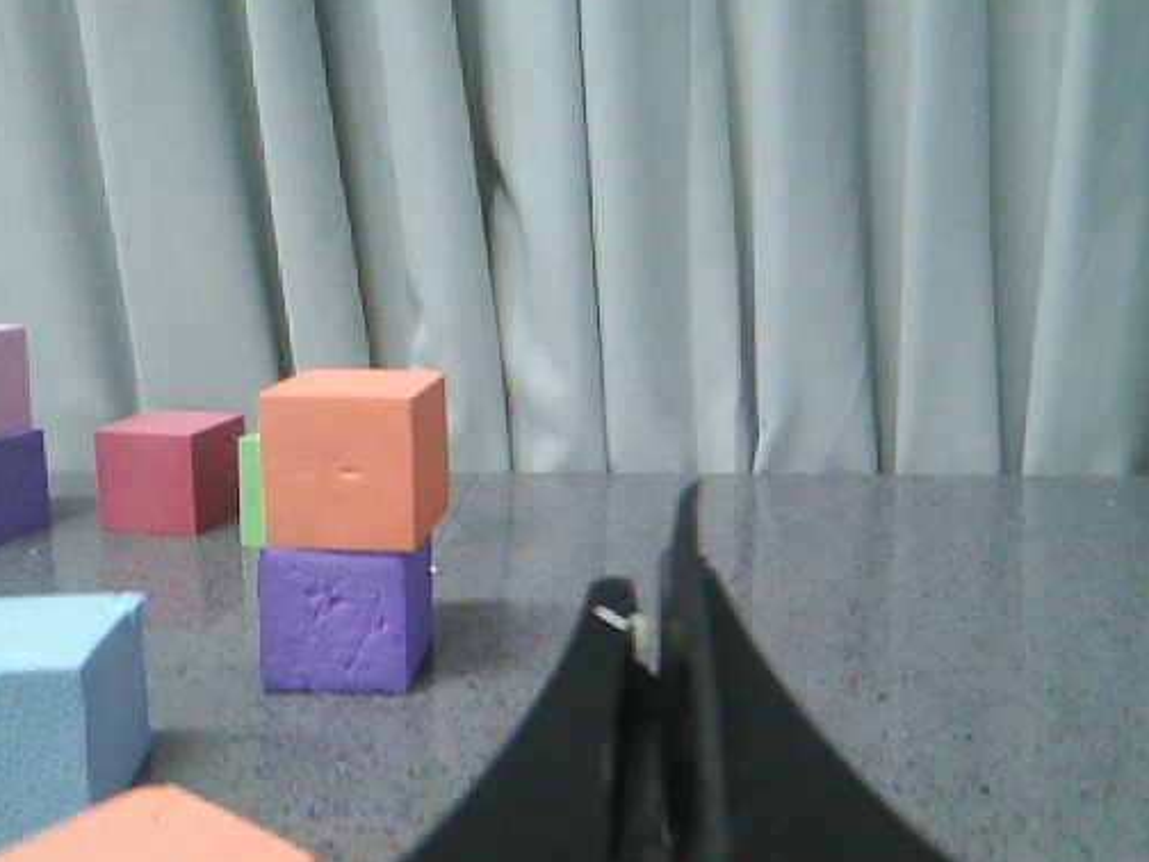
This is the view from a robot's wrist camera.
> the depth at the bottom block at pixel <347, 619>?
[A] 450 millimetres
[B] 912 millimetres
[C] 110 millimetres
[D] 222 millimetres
A
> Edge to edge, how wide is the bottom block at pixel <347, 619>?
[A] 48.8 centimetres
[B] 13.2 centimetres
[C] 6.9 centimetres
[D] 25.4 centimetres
C
